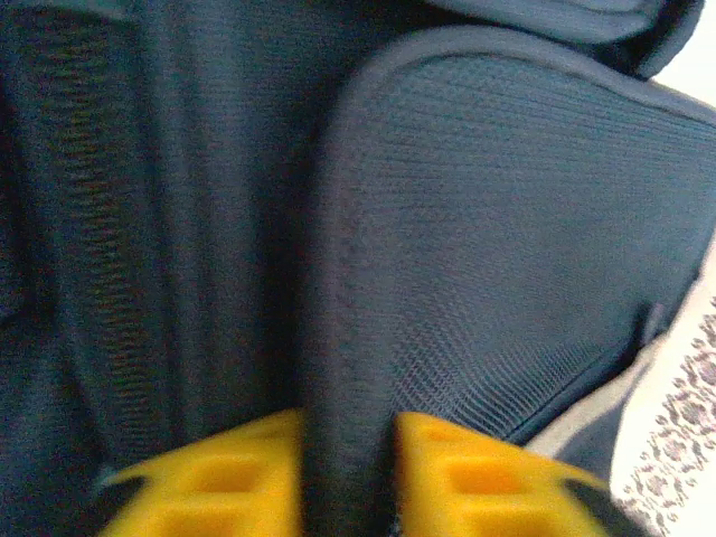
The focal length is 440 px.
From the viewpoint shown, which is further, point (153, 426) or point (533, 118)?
point (533, 118)

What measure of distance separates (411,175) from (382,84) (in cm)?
1.9

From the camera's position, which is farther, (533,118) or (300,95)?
(533,118)

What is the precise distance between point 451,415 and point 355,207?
6.9 cm

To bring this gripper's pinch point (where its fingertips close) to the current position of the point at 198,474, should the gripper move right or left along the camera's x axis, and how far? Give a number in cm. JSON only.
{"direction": "left", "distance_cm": 2.5}

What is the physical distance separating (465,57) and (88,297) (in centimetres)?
9.0

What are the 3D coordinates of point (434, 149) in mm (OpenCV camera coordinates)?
(18, -27, 96)

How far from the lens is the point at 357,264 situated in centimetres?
8.4

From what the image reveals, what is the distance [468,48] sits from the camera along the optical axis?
0.095 metres

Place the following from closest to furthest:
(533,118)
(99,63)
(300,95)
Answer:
(99,63) → (300,95) → (533,118)

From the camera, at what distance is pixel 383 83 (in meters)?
0.083

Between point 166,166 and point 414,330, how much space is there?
6.2cm

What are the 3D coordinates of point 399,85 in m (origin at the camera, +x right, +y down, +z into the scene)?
(0.010, -0.036, 0.086)

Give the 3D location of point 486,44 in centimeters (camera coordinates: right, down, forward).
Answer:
(3.1, -5.1, 9.8)

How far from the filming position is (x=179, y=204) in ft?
0.253

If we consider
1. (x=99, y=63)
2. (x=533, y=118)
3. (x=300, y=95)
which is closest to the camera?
(x=99, y=63)

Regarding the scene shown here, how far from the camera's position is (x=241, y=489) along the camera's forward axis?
6.9 cm

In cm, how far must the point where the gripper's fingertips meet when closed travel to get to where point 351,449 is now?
1.5

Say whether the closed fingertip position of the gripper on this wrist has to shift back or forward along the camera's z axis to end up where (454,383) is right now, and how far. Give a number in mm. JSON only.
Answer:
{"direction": "forward", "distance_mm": 27}

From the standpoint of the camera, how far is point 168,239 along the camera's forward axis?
0.255 ft

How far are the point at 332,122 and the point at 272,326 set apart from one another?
0.042 m

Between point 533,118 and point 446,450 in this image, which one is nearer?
point 446,450

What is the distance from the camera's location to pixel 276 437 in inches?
3.02

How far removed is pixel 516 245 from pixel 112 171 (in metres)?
0.109

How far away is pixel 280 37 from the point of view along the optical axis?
8.6cm

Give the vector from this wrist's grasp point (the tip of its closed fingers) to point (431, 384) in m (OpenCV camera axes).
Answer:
(0.019, -0.006, 0.016)

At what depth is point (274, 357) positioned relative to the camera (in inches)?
3.65
